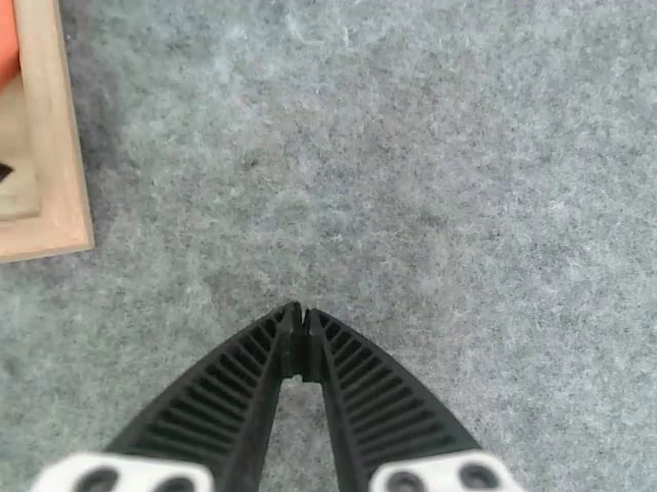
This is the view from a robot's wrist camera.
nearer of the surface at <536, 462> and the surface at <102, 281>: surface at <102, 281>
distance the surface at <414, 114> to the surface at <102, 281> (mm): 116
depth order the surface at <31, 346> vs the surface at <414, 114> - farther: surface at <414, 114>
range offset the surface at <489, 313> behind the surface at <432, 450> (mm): 83
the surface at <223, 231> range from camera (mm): 144
